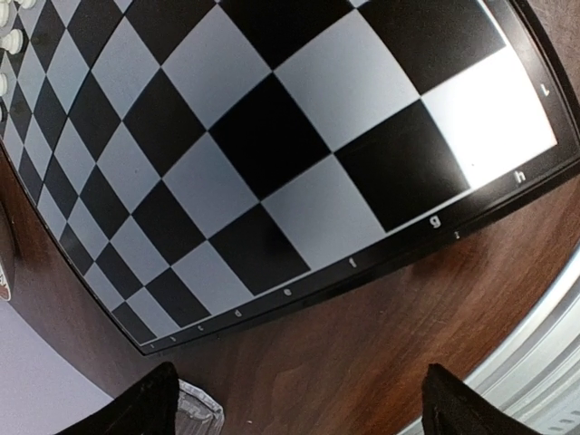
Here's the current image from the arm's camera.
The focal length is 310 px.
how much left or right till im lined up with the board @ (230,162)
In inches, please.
left: 1.0
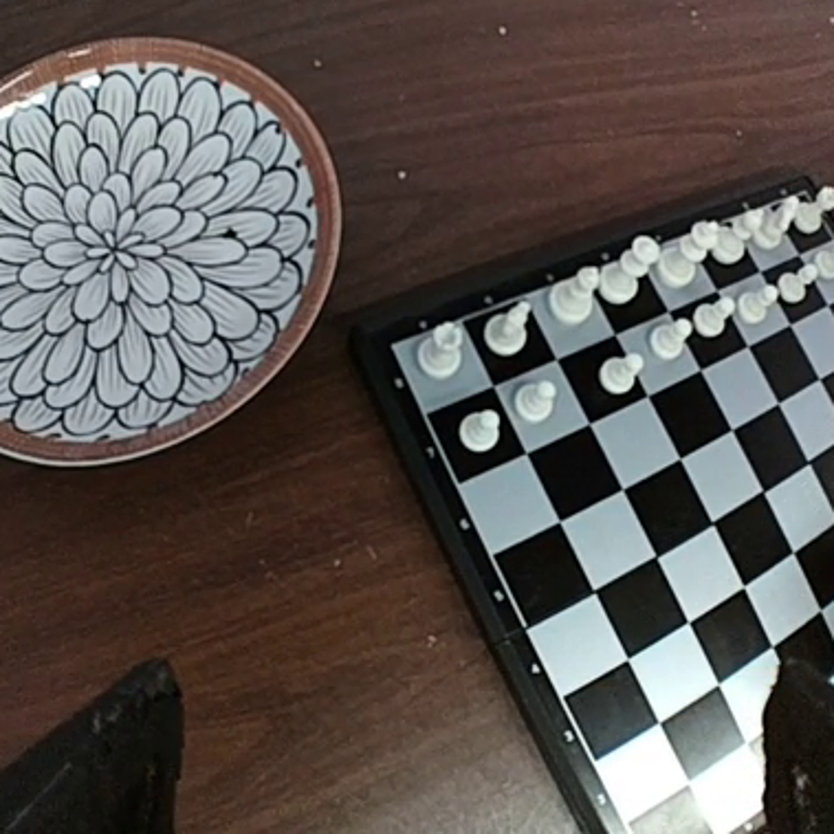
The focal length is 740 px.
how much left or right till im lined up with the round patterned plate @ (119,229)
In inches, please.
left: 6.4
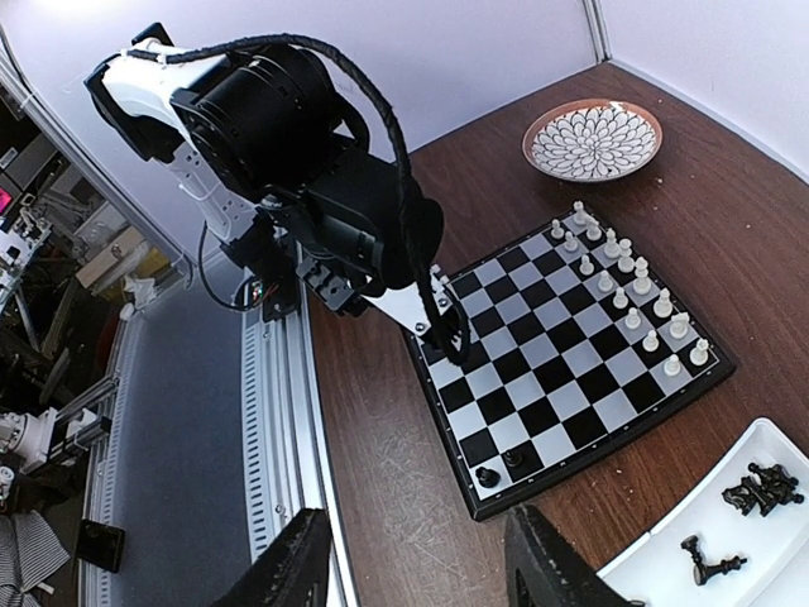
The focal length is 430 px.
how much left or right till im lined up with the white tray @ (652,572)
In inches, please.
right: 7.6
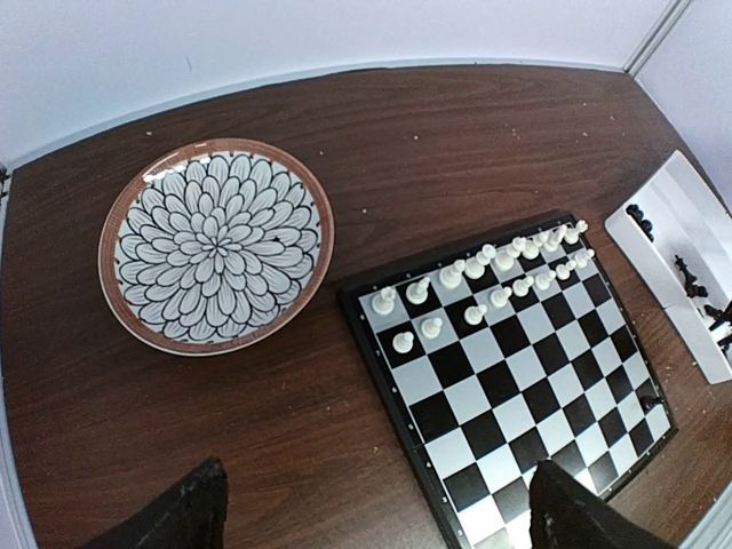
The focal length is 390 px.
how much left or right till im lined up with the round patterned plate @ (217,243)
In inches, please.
left: 5.6
